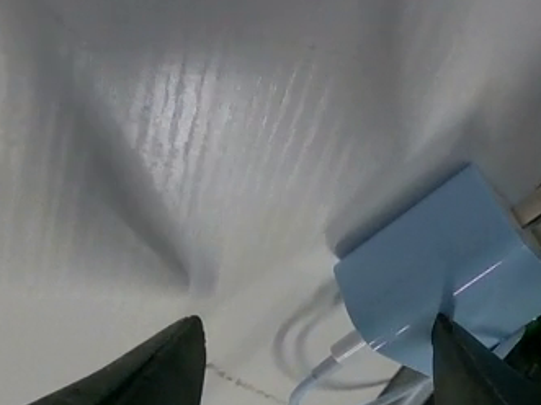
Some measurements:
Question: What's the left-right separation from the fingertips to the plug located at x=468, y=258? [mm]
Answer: right 34 mm

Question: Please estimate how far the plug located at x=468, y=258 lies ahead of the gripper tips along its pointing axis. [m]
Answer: 0.009 m

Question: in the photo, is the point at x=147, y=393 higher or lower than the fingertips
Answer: lower

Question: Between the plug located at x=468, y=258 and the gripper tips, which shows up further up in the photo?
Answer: the plug located at x=468, y=258

